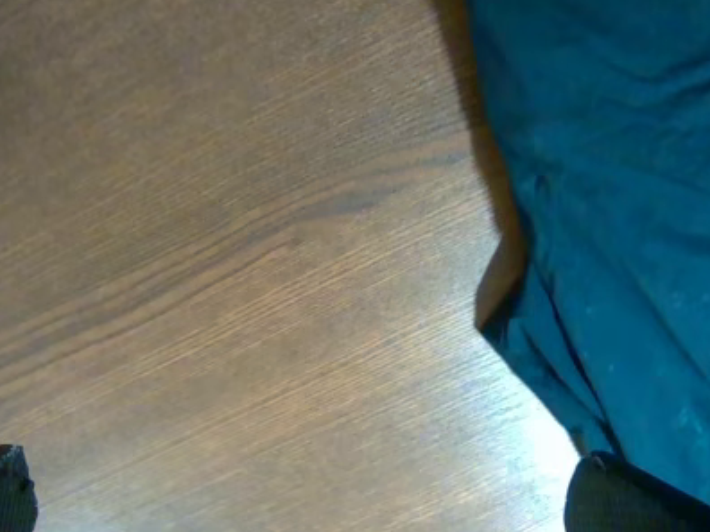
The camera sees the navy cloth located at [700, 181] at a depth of 0.296 m.
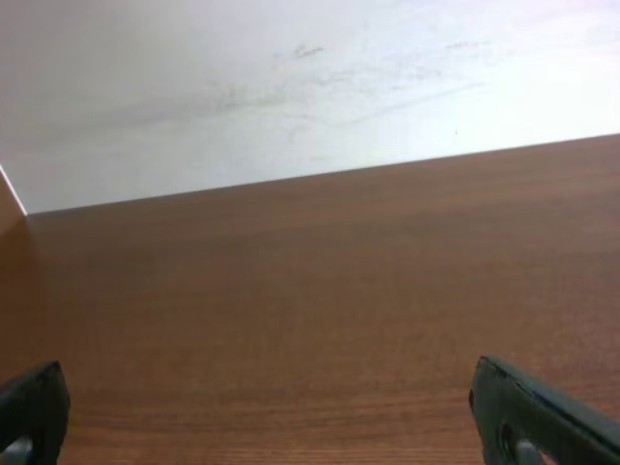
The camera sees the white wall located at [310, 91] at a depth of 0.564 m.
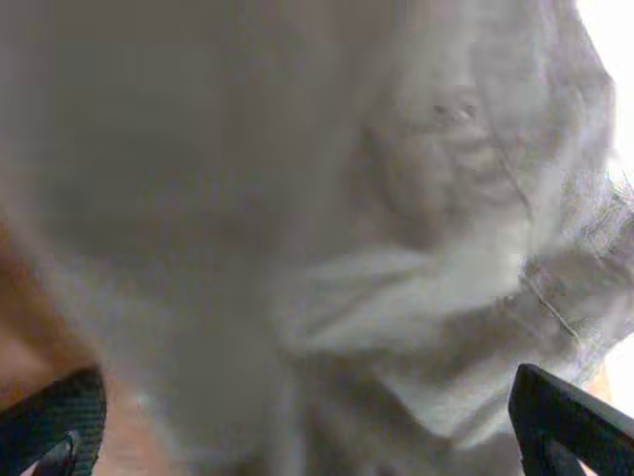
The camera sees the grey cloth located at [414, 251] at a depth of 0.153 m.
